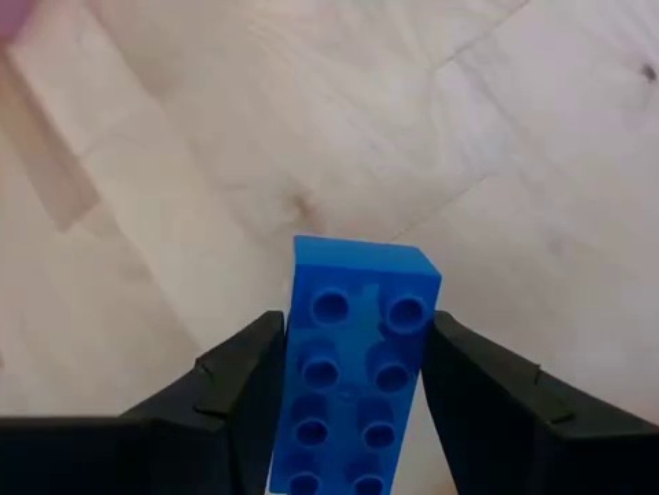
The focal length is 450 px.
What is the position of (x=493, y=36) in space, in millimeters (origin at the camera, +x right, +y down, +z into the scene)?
(60, -77, 165)

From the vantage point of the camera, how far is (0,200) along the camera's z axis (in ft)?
0.673

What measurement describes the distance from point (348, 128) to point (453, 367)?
11.5cm

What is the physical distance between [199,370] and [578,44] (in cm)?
16.9

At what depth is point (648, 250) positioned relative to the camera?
16.1cm

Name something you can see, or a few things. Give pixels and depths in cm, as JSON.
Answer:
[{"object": "blue block", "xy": [353, 360], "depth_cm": 10.0}]

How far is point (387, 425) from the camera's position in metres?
0.103

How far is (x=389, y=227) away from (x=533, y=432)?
4.68 inches

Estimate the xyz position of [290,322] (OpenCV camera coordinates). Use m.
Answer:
(-0.009, 0.016, 0.097)

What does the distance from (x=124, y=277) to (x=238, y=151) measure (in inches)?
3.03

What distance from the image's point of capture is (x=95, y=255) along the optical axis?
0.651ft

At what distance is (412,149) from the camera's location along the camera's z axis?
0.566ft

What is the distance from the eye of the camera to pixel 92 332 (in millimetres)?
201

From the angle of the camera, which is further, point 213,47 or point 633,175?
point 213,47

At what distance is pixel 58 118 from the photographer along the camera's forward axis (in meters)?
0.197

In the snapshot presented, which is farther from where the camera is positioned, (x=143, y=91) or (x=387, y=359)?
(x=143, y=91)

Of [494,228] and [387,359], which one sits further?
[494,228]

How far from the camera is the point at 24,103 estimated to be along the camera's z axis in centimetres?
20.0
